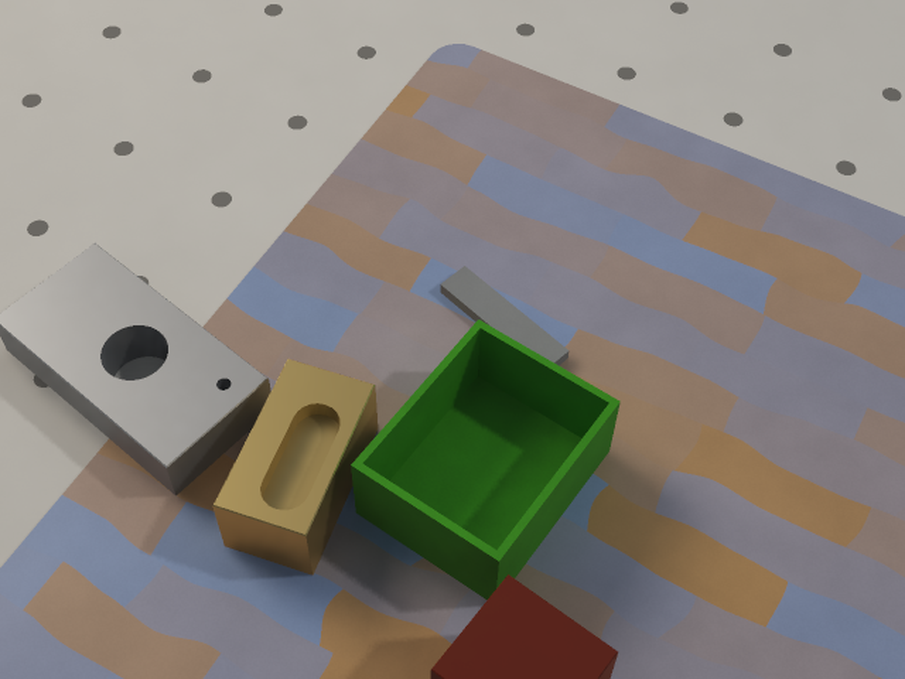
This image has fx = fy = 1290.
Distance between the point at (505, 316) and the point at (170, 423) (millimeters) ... 145
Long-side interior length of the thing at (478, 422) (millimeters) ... 74
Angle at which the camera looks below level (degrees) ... 55
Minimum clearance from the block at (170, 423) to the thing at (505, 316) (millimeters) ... 89
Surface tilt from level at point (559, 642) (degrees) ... 0
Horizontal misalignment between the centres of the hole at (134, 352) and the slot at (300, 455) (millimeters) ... 87
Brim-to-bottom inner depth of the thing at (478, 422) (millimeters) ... 34
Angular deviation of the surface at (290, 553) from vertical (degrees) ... 0
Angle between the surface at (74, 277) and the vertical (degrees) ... 90
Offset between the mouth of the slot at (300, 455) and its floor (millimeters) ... 8
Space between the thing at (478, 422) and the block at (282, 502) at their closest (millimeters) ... 5
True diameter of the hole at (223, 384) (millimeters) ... 6
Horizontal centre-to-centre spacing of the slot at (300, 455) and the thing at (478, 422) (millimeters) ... 68
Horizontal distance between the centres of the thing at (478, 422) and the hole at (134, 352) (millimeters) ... 145
